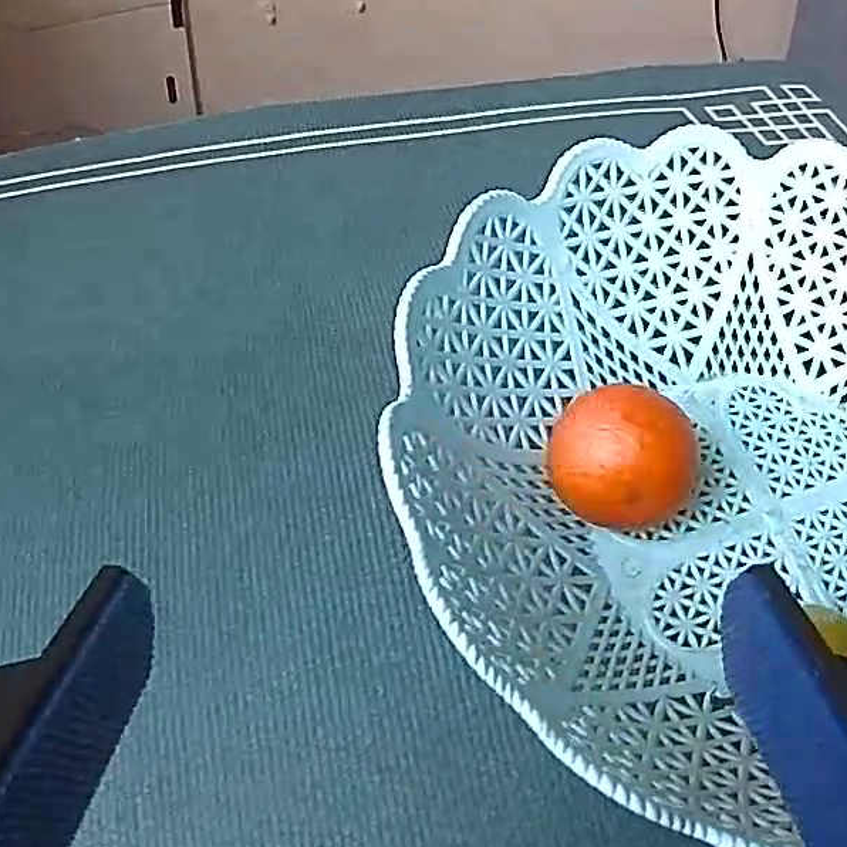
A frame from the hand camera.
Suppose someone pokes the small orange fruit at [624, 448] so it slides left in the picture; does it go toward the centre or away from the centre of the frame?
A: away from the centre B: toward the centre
B
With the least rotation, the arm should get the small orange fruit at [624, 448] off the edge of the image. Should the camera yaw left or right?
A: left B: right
A
